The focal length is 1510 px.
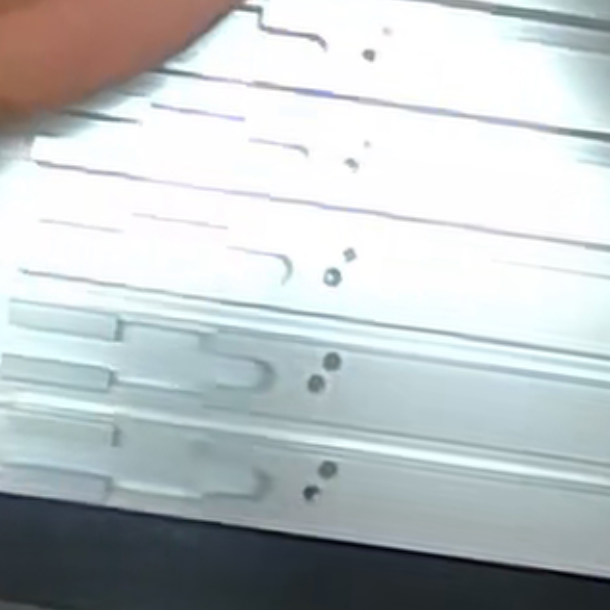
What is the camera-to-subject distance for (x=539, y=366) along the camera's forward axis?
364mm

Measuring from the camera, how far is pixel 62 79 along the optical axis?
30.5 centimetres

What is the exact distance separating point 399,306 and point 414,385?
1.9 centimetres

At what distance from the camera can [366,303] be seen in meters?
0.357

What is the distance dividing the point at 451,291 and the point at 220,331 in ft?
0.183

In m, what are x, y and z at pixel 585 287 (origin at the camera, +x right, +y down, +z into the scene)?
(0.067, -0.004, 0.362)

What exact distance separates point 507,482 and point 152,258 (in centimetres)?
10.1

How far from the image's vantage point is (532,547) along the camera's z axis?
368 millimetres

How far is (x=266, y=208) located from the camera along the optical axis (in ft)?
1.165

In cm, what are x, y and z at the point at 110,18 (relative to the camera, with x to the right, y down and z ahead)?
(-3.9, -5.7, 29.8)

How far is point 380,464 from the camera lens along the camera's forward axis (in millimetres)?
362

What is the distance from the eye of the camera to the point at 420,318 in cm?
36.0

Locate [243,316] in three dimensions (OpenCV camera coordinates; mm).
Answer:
(-15, 3, 360)

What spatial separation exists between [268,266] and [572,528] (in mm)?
97

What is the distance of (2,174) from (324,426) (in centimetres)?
9.8

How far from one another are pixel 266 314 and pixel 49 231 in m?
0.056

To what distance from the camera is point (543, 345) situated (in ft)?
1.192

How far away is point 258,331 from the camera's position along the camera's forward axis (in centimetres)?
35.9
